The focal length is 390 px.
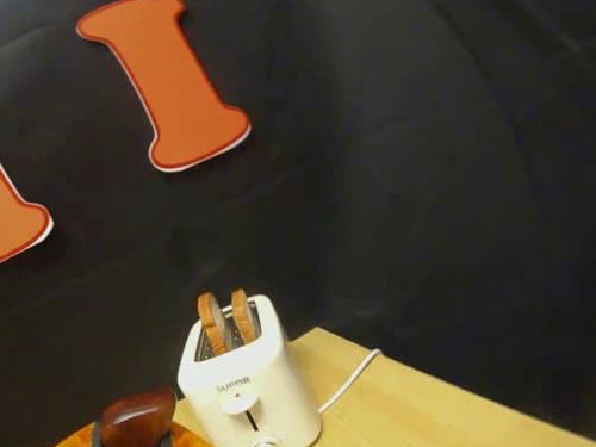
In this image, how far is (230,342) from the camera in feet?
1.507

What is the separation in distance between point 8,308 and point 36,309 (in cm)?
4.2

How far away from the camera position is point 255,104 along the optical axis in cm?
57.7

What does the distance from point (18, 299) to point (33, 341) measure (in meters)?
0.081

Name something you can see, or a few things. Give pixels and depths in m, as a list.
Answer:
- wooden spoon (138, 418): 0.100 m
- white toaster (248, 393): 0.360 m

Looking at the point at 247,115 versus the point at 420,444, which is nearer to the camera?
the point at 420,444

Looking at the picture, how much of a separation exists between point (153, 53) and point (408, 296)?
0.625 meters

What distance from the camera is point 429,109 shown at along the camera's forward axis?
61.2 cm

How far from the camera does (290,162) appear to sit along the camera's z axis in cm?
61.9

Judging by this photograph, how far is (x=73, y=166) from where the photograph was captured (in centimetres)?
44.5

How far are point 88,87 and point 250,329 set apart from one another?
0.427 metres

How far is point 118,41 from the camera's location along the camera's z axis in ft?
1.513

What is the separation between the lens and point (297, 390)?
1.284ft

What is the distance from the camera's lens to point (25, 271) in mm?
421

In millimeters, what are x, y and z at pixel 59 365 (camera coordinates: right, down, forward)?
(-347, 250, 458)

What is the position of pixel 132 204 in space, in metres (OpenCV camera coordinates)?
(-0.227, -0.032, 0.494)

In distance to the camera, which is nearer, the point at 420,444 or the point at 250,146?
the point at 420,444

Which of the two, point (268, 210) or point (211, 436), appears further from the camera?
point (268, 210)
